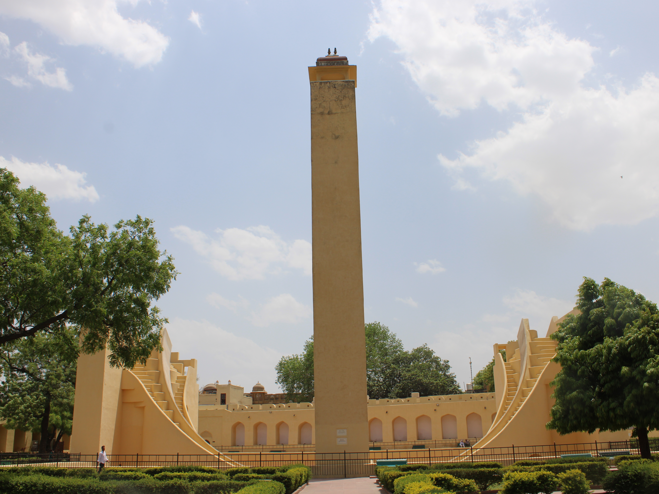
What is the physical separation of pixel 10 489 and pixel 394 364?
3844 centimetres

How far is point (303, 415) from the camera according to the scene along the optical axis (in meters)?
31.3

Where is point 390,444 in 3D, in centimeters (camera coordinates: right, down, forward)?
(332, 1071, 2978)

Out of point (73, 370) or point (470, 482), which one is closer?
point (470, 482)

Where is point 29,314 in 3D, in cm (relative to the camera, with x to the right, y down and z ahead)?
(-746, 169, 1361)

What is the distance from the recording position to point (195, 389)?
25981mm

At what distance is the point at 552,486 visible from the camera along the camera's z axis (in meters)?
10.8

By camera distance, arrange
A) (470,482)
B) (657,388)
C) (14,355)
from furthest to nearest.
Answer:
(14,355) > (657,388) > (470,482)

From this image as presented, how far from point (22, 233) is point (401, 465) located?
12284 millimetres

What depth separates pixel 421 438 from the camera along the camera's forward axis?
99.8ft

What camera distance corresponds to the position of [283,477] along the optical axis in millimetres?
12389

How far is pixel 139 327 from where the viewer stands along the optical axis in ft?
46.5

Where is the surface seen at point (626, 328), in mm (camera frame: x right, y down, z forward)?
(7870, 2147, 14522)

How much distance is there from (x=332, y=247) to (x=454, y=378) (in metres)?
32.8

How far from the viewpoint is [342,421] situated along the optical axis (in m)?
17.5

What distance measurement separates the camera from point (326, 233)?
19121 millimetres

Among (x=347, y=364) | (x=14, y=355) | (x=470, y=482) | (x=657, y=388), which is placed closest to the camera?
(x=470, y=482)

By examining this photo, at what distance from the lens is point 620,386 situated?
569 inches

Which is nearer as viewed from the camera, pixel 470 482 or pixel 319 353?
pixel 470 482

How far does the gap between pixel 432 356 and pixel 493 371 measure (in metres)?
17.9

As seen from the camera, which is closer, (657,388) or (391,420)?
(657,388)

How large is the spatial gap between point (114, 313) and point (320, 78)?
39.2ft

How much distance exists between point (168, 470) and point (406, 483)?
7882 millimetres
